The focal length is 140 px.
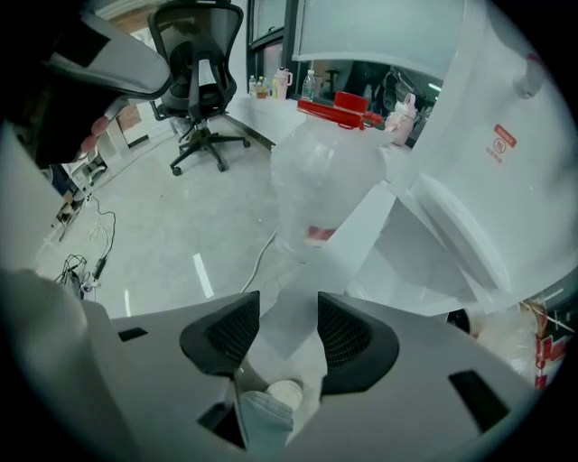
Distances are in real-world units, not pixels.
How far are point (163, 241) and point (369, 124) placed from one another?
0.909 m

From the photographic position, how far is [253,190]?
752 mm

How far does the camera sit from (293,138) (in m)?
0.242

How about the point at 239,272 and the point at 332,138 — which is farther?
the point at 239,272

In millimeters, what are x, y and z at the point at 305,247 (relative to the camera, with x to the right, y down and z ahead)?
(52, 62, 419)

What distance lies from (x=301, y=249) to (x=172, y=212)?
0.750m

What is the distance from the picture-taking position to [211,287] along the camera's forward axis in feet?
1.467

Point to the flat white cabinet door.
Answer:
(354, 234)

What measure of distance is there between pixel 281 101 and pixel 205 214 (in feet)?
3.072

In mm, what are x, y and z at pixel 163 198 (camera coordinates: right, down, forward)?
(-822, -190, 690)

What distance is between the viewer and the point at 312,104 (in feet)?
0.521

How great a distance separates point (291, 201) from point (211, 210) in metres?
0.533

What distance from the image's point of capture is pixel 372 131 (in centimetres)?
21.3

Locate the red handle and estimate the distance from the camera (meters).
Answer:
[338, 115], 0.149 meters

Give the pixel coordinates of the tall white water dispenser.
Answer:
(506, 136)

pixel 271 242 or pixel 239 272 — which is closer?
pixel 239 272

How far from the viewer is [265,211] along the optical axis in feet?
2.186

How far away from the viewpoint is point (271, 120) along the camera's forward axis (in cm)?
85.1

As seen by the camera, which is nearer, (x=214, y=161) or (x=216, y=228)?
(x=216, y=228)

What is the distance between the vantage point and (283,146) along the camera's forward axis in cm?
25.0
